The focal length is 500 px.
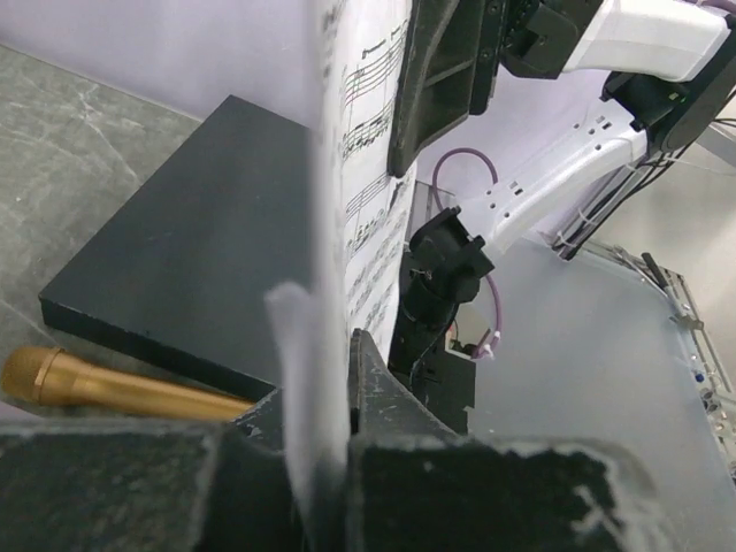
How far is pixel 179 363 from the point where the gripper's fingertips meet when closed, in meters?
0.365

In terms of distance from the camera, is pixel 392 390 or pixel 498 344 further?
pixel 498 344

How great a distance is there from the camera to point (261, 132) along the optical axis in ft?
2.373

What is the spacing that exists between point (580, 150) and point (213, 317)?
39.9cm

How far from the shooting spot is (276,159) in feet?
2.266

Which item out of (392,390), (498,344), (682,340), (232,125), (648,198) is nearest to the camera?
(392,390)

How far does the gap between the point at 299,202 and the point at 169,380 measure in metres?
0.280

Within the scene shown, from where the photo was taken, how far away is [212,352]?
0.462m

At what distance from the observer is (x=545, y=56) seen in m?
0.318

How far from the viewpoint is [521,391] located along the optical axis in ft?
2.025

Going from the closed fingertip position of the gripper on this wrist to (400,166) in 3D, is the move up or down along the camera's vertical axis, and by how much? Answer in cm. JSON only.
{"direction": "up", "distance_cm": 5.6}

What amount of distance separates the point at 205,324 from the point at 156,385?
72 millimetres

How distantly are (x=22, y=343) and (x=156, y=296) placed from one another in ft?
0.403

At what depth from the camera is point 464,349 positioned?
631 millimetres

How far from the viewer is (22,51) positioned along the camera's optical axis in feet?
2.385

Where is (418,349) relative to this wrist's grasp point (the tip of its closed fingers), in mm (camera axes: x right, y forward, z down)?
(64, 435, 67)

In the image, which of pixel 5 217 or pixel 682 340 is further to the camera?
pixel 682 340

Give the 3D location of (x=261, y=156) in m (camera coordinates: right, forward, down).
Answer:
(-0.146, 0.685, -0.164)

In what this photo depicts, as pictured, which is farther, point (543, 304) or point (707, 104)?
point (543, 304)

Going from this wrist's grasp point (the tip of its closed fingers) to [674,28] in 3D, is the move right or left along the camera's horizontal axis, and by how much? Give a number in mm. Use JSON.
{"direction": "right", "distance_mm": 243}

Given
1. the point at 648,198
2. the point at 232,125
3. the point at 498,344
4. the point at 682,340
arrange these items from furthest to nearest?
1. the point at 648,198
2. the point at 682,340
3. the point at 232,125
4. the point at 498,344

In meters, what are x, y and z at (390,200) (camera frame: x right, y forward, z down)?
(0.008, 0.179, -0.027)

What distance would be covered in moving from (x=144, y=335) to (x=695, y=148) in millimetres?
766

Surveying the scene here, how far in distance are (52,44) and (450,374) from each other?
0.775 m

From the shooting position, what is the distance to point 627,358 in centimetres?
73.4

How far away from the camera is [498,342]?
0.659 metres

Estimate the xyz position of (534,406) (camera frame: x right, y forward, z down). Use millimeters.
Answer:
(205, 607, 161)
